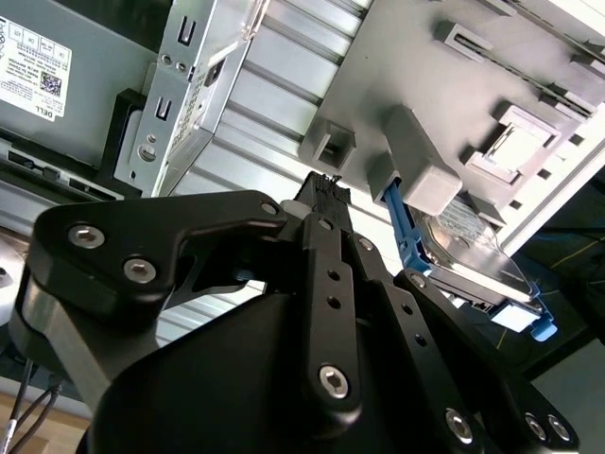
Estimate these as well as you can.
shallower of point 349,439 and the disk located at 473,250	point 349,439
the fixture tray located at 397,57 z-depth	12.3 in
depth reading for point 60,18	6.8 in
